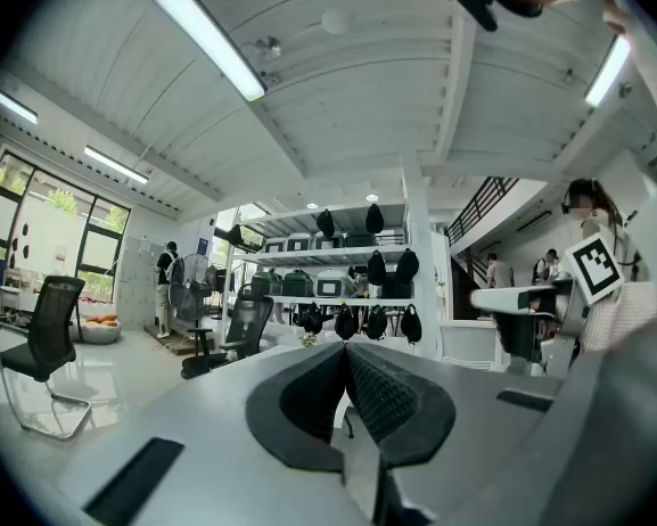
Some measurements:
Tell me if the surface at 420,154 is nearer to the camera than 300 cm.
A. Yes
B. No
A. Yes
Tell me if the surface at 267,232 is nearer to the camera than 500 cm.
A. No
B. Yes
B. Yes
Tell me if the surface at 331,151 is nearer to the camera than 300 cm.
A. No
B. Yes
B. Yes
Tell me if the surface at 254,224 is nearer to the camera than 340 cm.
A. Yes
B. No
A. Yes
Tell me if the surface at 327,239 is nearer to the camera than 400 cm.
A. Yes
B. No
A. Yes
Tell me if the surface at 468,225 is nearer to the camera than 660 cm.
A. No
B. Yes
B. Yes
